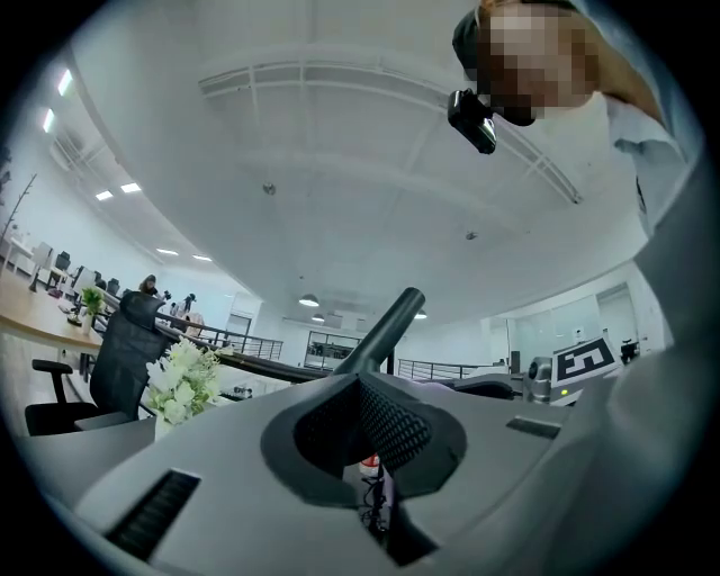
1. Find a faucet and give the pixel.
I can't find the faucet in this picture.
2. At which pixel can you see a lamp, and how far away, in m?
[387, 325], 0.25 m
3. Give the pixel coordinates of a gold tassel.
I don't see any gold tassel in this image.
